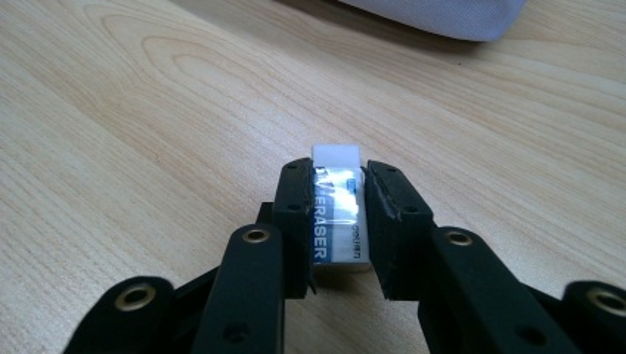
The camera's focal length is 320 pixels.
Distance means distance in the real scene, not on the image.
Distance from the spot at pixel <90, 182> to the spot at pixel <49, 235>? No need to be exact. about 2 centimetres
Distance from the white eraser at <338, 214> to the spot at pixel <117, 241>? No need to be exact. about 7 centimetres
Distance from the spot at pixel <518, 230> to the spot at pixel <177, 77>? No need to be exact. about 15 centimetres
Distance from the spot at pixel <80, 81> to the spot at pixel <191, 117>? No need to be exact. about 6 centimetres
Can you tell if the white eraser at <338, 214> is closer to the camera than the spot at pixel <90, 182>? yes
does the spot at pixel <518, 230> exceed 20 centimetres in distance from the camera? no
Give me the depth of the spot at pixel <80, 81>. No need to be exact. about 14 centimetres
